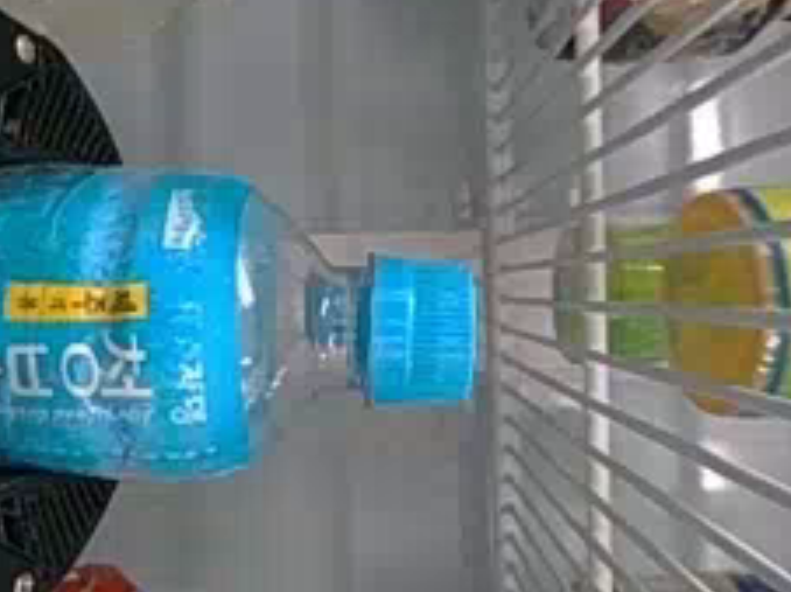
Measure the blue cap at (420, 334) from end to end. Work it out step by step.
Real size: about 3.0 cm
Opposite edges: (420, 260), (420, 401)
Size in the image = 401 - 260 = 141 px
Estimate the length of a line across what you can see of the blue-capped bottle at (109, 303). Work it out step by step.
Real size: about 6.0 cm
Opposite edges: (100, 475), (117, 171)
Size in the image = sqrt((117 - 100)^2 + (475 - 171)^2) = 304 px
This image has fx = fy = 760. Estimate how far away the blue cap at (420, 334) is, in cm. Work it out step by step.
Distance = focal length * real size / size in the image = 760 * 3.0 / 141 = 16.2 cm
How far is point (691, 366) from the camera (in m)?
0.194
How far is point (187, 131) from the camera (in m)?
0.450
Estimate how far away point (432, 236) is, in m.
0.445
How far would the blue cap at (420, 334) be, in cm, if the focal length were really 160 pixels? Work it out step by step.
Distance = focal length * real size / size in the image = 160 * 3.0 / 141 = 3.4 cm
